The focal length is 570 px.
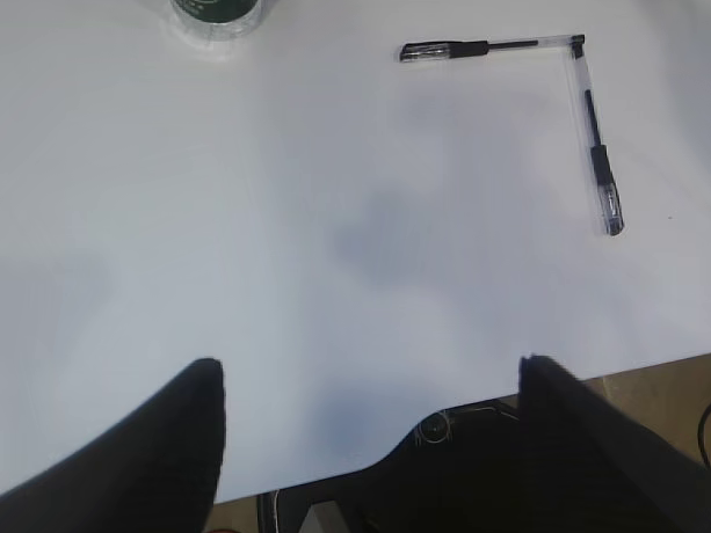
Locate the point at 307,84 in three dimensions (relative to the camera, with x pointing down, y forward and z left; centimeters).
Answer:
(-12.7, 39.3, 3.3)

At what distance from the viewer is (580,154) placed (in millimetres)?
424

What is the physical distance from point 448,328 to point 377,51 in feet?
0.67

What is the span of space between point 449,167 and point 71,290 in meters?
0.26

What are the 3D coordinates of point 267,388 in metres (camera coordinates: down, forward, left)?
(0.075, 0.355, 0.054)

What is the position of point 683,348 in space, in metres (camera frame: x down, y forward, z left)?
(0.059, 0.416, -0.237)

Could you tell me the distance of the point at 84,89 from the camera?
1.193 feet

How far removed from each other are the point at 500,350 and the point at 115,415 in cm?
24.4

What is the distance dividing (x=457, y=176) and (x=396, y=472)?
576mm

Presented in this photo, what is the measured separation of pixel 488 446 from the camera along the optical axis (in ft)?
2.84

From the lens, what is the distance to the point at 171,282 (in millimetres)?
355

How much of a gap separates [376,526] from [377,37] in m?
0.63

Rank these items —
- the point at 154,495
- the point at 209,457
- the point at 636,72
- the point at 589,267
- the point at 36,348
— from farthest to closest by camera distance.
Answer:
the point at 636,72
the point at 589,267
the point at 36,348
the point at 209,457
the point at 154,495

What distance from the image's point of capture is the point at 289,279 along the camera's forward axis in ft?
1.21

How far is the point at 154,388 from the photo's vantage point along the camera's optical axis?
34.4 cm

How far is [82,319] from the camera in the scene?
34.2 centimetres

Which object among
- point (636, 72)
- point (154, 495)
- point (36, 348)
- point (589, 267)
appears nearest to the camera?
point (154, 495)

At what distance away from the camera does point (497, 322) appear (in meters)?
0.39

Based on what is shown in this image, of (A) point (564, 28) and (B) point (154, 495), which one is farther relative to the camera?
(A) point (564, 28)

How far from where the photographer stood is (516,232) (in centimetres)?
40.4

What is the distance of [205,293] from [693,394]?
1.22 metres

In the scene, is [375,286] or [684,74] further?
[684,74]

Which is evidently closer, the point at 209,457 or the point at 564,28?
the point at 209,457
